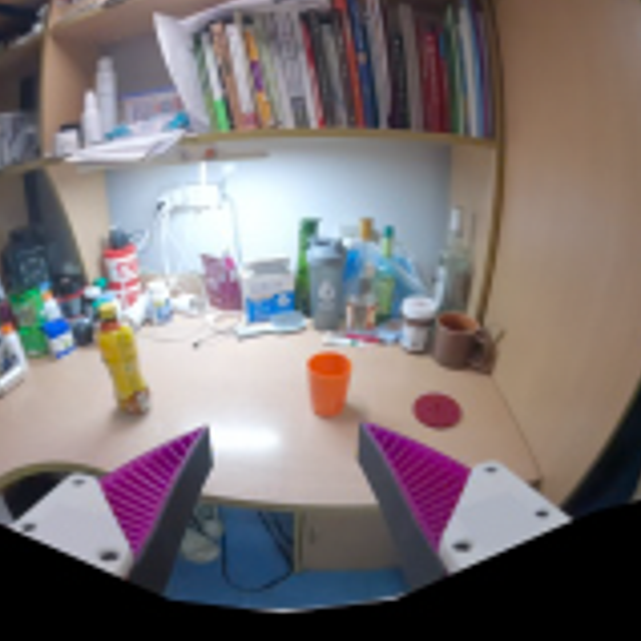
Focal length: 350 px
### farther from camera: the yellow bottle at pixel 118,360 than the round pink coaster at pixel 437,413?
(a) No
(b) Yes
(a) No

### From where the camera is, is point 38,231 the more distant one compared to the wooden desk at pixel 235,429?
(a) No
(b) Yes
(b) Yes

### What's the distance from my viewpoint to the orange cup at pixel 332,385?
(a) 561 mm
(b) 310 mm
(a) 561 mm

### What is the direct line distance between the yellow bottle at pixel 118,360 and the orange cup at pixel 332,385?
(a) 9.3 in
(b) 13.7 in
(b) 13.7 in

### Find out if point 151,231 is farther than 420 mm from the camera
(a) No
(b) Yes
(b) Yes

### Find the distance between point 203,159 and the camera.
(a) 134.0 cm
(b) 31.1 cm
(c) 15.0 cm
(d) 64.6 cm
(d) 64.6 cm

